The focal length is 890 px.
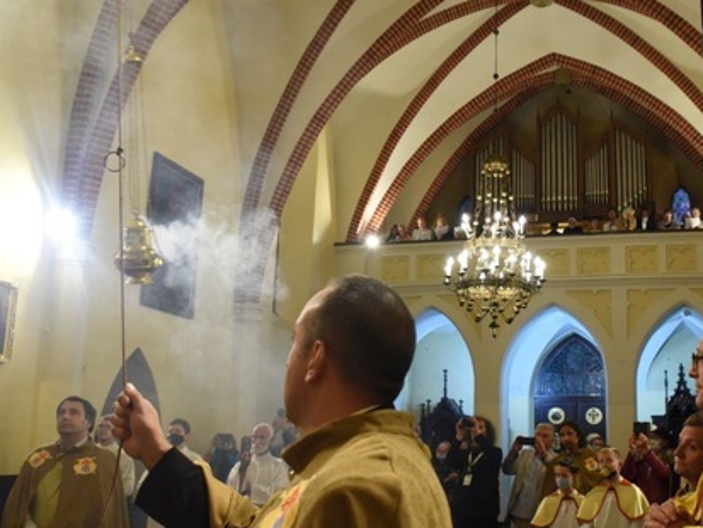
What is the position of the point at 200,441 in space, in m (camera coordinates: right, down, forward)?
(-1.85, 2.20, 11.36)

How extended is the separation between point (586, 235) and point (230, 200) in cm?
558

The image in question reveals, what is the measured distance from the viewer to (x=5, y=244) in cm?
858

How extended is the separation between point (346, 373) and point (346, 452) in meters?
0.20

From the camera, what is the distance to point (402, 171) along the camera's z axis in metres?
15.8

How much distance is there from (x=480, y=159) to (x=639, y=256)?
427 centimetres

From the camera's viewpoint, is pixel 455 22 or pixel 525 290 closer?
pixel 525 290

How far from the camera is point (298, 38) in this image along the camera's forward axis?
38.7ft

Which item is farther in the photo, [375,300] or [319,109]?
[319,109]

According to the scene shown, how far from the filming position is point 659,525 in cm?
233

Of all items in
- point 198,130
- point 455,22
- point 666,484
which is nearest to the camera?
point 666,484

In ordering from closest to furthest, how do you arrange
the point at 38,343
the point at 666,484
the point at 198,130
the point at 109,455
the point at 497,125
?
the point at 109,455 → the point at 666,484 → the point at 38,343 → the point at 198,130 → the point at 497,125

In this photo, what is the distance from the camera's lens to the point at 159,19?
9.55 m

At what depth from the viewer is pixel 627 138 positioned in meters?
16.2

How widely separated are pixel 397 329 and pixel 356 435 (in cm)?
22

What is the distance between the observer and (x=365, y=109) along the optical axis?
1488 centimetres

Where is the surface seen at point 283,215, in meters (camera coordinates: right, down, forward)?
(-1.00, -0.73, 13.66)

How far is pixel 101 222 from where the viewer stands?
9.77 metres

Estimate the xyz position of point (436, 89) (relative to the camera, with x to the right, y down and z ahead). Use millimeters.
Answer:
(1433, -2917, 14899)

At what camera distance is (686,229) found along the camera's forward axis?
44.1ft

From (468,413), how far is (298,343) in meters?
15.7

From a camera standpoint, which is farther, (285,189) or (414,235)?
(414,235)

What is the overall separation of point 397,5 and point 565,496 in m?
7.96
